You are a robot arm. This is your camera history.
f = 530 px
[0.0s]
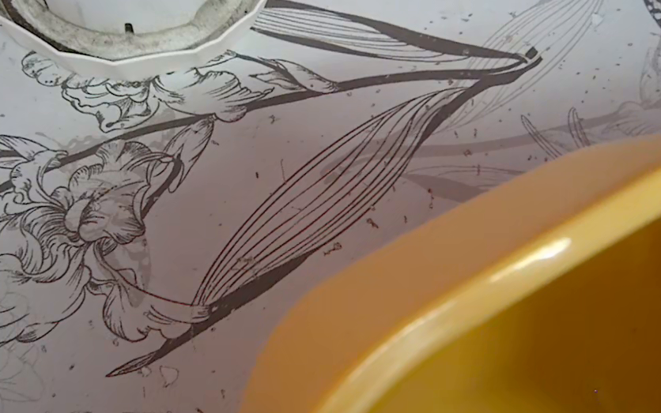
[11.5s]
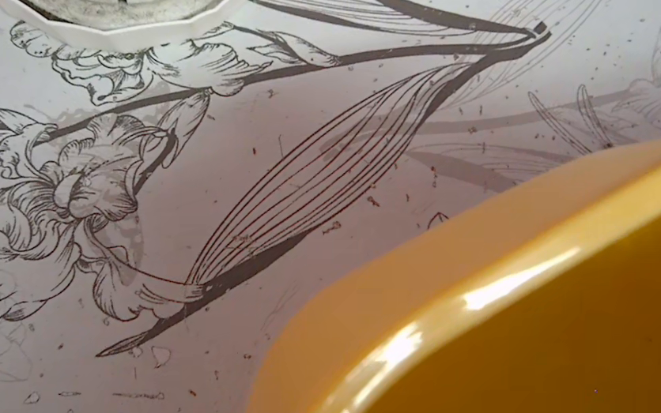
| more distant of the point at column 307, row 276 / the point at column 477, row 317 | The point at column 307, row 276. |
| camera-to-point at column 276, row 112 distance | 25.3 cm. |
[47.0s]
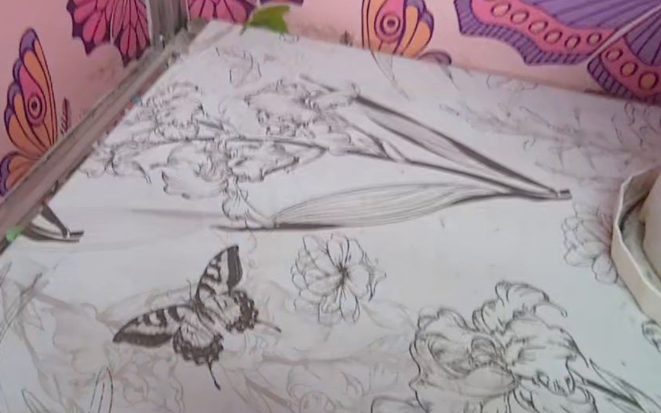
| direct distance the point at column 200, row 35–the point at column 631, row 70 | 39.8 cm. |
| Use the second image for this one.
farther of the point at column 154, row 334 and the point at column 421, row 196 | The point at column 421, row 196. |
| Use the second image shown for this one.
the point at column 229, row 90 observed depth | 25.2 cm. |
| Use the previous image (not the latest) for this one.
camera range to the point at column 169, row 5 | 25.3 cm. |
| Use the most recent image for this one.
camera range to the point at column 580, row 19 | 48.7 cm. |
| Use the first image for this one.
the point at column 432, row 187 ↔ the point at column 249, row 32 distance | 12.4 cm. |
